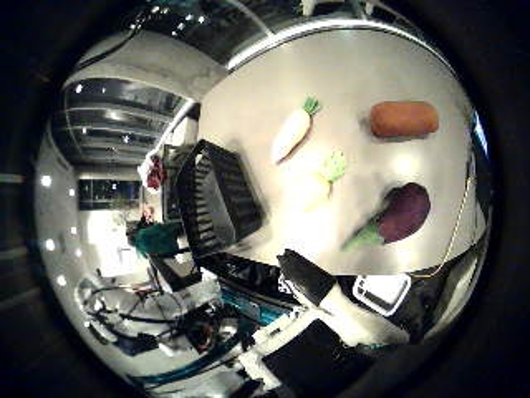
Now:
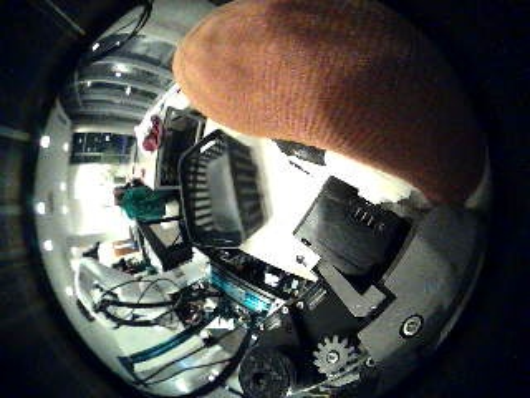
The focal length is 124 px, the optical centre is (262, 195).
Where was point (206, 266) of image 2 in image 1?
[215, 285]
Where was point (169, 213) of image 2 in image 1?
[182, 244]
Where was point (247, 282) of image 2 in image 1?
[258, 294]
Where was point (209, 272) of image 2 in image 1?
[219, 291]
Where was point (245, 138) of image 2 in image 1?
[230, 146]
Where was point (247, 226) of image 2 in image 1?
[239, 220]
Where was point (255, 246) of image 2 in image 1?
[260, 249]
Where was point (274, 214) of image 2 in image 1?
[270, 208]
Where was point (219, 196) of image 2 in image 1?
[217, 207]
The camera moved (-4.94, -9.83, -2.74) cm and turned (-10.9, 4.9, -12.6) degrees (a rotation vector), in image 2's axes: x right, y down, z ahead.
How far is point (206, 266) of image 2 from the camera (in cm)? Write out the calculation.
In image 1: (215, 285)
Lens distortion: too large to triangulate
Depth by eye: about 52.4 cm
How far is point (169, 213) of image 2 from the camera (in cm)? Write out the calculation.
In image 1: (182, 244)
Lens distortion: too large to triangulate
Depth by eye: about 178.2 cm
